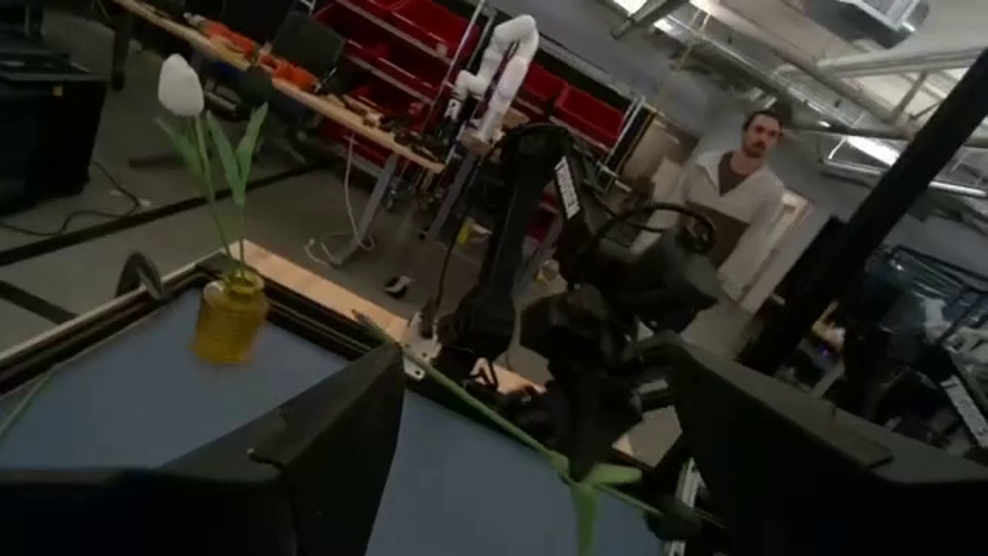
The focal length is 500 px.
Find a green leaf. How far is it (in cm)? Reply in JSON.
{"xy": [232, 170], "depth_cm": 55.0}
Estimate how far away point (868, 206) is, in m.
0.596
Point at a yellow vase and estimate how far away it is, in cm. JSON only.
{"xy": [235, 306], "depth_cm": 55.5}
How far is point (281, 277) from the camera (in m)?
0.787
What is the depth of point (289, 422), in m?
0.068
